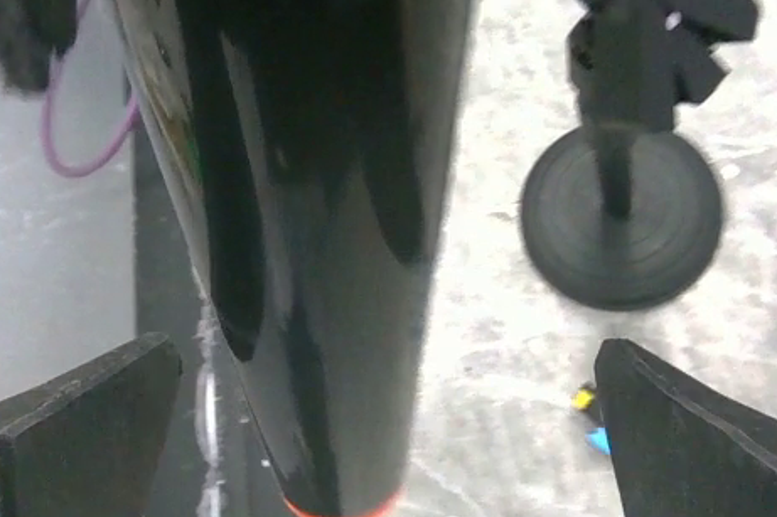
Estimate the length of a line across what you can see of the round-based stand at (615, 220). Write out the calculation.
Physical size ≈ 10.6 cm
Edges: (522, 215), (722, 226)
Size in the image = √((722 - 522)² + (226 - 215)²) = 200 px
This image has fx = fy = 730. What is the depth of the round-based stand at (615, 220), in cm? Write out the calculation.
Depth = focal length · physical size / size in the image = 730 · 10.6 / 200 = 38.7 cm
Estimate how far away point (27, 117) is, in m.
0.56
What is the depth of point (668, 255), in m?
0.39
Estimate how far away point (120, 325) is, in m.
0.48
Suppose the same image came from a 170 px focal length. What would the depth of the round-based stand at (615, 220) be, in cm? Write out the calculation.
Depth = focal length · physical size / size in the image = 170 · 10.6 / 200 = 9.0 cm
